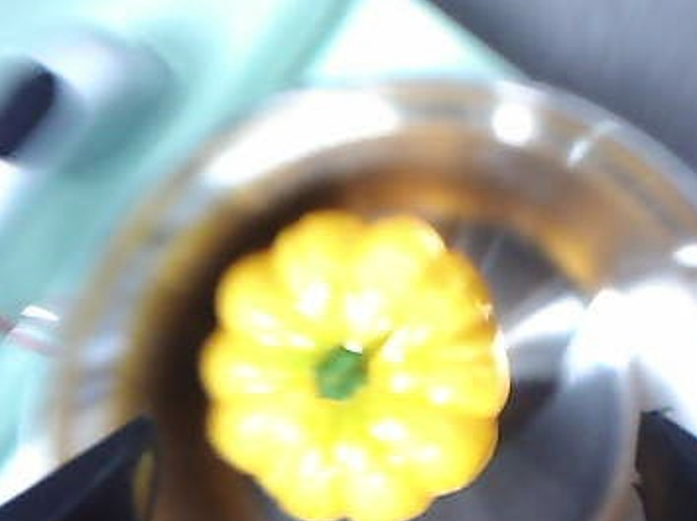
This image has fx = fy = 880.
| lateral correction for the pumpkin | left by 1 centimeter |
| the pumpkin observed depth | 21 centimeters |
